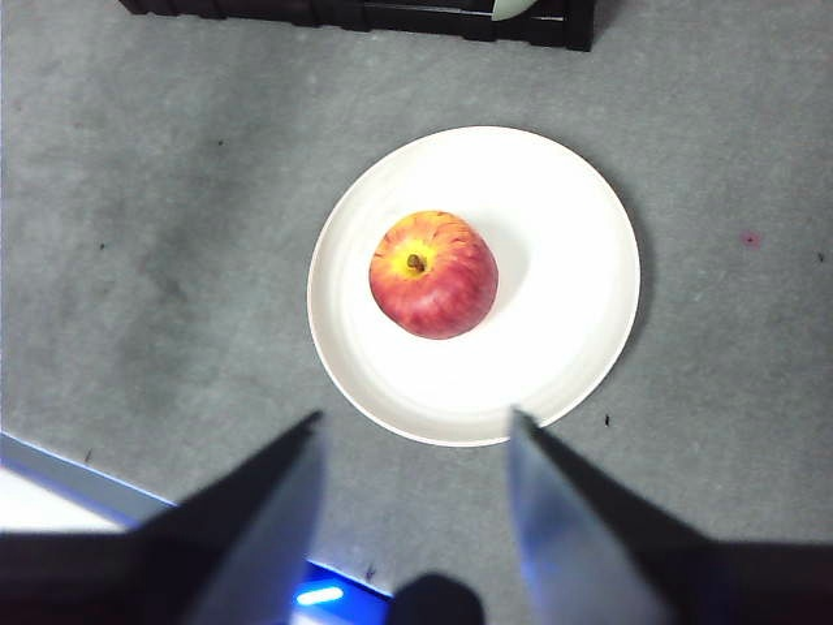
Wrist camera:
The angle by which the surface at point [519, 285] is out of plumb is 88°.
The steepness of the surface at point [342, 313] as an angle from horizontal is 27°.
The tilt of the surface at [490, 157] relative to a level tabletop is 35°.
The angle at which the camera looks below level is 68°.
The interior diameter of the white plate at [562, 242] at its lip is 7 in.
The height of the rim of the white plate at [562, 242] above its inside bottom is 1 in.
